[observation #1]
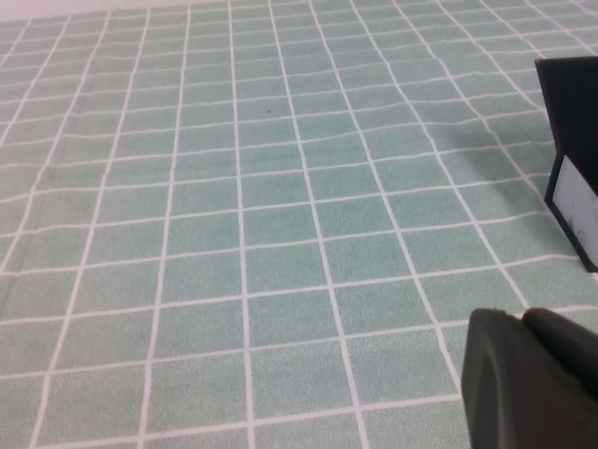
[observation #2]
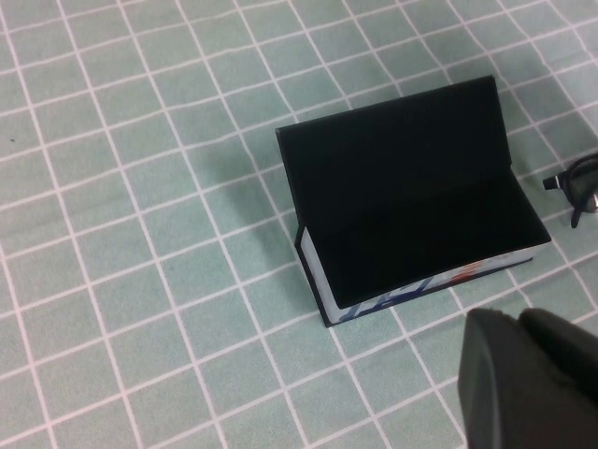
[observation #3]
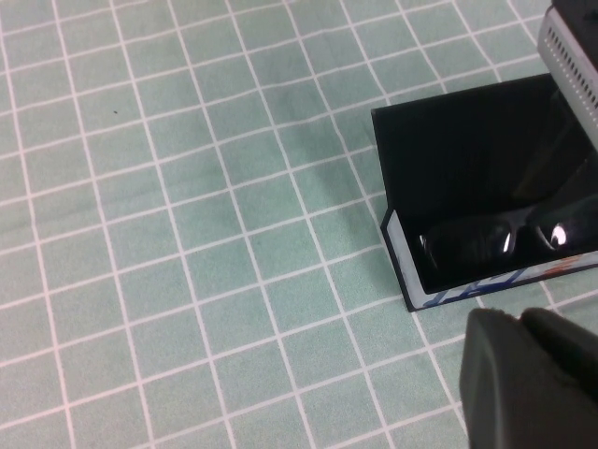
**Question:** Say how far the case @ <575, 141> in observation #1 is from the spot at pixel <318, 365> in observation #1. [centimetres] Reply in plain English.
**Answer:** They're about 20.2cm apart.

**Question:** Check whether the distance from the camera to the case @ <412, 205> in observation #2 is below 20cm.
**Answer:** no

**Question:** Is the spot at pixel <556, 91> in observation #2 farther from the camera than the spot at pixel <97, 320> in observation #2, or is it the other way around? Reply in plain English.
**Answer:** It would be the spot at pixel <556, 91> in observation #2.

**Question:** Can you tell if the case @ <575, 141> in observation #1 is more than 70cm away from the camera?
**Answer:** no

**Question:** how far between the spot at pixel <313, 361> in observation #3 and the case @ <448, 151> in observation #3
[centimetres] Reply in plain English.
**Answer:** Looks like 16.9cm.

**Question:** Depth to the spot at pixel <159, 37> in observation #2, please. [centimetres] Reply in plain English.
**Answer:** About 49.6cm from the camera.

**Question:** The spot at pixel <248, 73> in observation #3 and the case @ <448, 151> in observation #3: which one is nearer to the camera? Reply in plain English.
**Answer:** The case @ <448, 151> in observation #3 is in front.

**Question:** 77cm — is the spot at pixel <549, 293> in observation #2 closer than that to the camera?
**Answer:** yes

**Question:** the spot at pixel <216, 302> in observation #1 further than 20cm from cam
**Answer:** yes

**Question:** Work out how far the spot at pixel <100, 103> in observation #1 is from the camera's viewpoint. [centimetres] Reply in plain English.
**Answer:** Approximately 51.6cm.

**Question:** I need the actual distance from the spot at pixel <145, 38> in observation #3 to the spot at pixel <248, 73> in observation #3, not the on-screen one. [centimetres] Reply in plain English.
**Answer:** ~9.7cm

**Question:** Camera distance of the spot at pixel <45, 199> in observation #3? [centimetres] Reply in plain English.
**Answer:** I'd say 43.2cm.

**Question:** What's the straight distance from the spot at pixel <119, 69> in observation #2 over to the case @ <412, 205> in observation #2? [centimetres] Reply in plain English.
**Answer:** roughly 27.3cm

